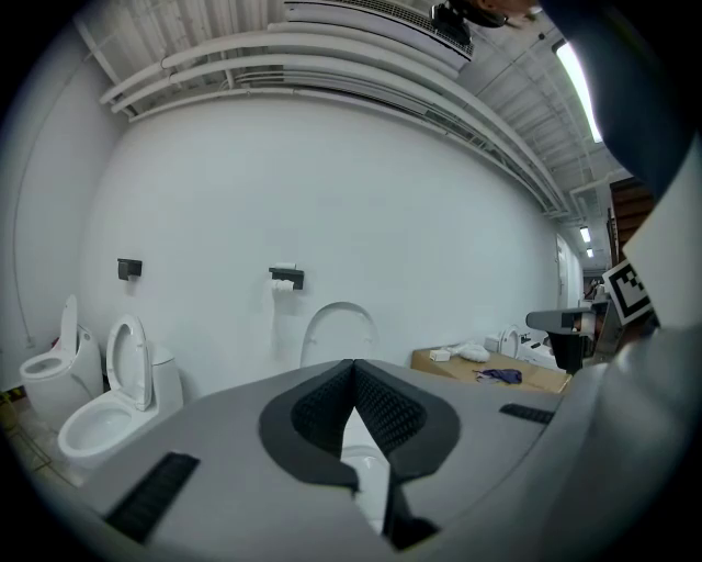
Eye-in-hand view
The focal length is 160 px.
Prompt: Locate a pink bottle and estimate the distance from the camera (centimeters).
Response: Not in frame.

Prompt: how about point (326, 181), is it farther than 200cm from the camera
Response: Nope.

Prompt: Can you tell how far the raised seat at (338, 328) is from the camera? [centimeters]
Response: 71.1

